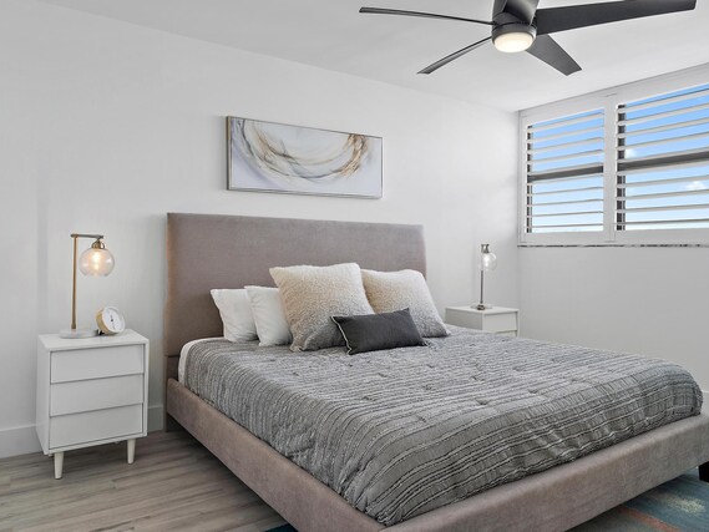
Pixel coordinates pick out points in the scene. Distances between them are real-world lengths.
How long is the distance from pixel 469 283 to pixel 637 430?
263 cm

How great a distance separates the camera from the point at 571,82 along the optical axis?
13.5 ft

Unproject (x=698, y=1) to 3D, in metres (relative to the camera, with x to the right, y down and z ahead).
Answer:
(1.79, -1.37, 2.76)

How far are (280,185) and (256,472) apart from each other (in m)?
2.09

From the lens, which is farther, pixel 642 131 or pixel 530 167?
pixel 530 167

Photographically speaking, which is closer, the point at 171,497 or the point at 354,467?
the point at 354,467

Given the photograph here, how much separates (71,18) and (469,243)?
3.33 m

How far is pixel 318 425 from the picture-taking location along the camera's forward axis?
1.82 m

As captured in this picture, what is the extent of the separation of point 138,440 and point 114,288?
89 centimetres

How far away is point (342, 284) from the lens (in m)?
3.16

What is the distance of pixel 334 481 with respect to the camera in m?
1.68

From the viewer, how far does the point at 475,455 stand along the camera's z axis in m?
1.65

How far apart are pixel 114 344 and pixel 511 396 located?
6.18 feet

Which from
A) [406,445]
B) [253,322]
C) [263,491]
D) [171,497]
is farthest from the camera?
[253,322]

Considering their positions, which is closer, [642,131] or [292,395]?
[292,395]

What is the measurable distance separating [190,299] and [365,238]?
1343mm

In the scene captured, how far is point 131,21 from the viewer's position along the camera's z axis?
10.4ft

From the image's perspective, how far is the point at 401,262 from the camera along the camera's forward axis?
163 inches

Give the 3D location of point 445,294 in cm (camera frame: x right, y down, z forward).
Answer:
(78, 25, 461)

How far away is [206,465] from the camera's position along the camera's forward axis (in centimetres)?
277

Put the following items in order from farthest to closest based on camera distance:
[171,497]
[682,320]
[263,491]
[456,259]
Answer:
[456,259] → [682,320] → [171,497] → [263,491]

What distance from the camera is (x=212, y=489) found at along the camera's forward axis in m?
2.49

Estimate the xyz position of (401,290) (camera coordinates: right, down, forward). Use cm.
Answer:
(30, 16, 342)
